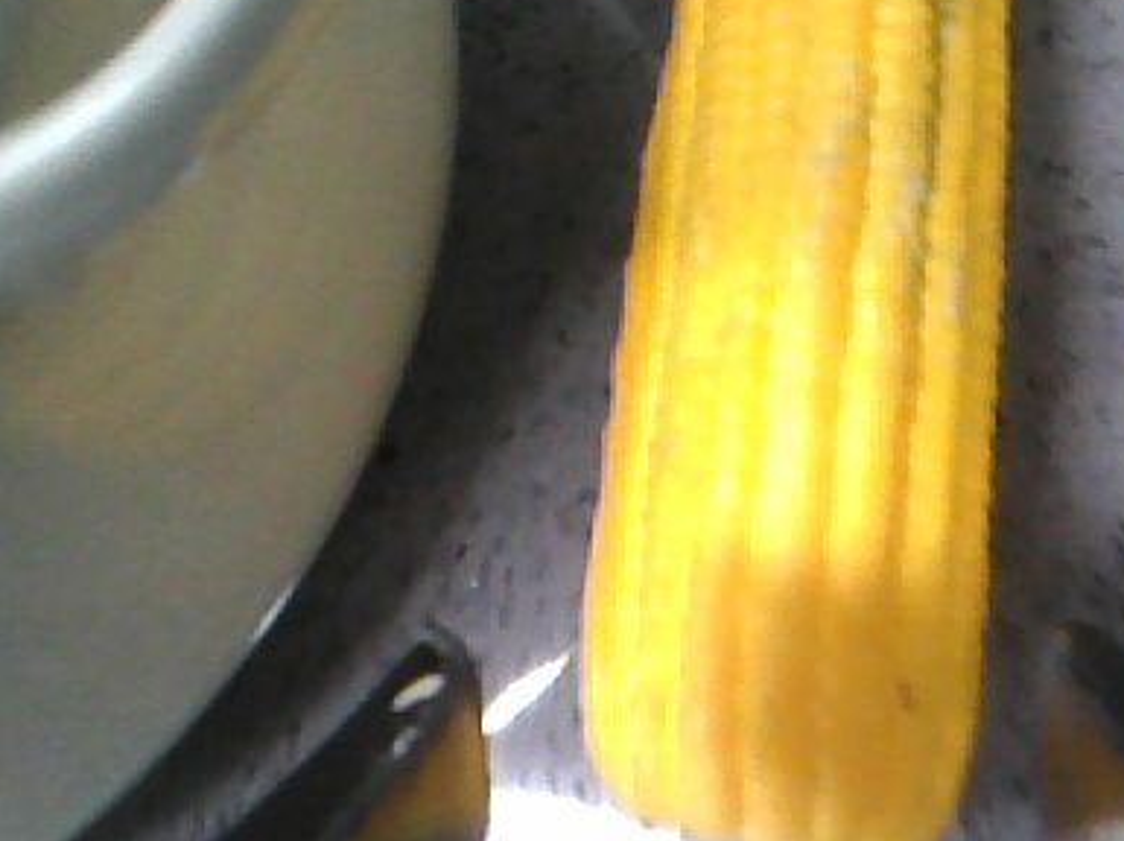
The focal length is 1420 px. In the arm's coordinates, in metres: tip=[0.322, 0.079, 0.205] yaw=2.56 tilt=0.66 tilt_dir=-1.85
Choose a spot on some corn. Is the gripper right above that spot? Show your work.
Corn: at (792, 521)
Spot straight below the gripper: (846, 731)
Error right in the picture ≈ -0.005 m
Error up in the picture ≈ 0.022 m
Picture right, in the arm's axes = (cos(yaw), sin(yaw)) = (cos(2.56), sin(2.56)) = (-0.836, 0.549)
Picture up, in the arm's axes = (-sin(yaw), cos(yaw)) = (-0.549, -0.836)
Move = error right × picture right + error up × picture up = -0.005 × (-0.836, 0.549) + 0.022 × (-0.549, -0.836) = (-0.008, -0.021) m
Goal = tip + move = (0.322, 0.079) + (-0.008, -0.021) = (0.314, 0.058) m
Length of the move = √((-0.008)² + (-0.021)²) = 0.022 m
Lined up (within 0.02 m)? 0.022 ≥ 0.02, so no
